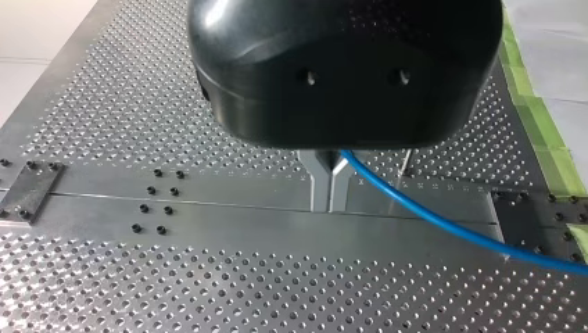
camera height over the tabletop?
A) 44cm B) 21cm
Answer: A
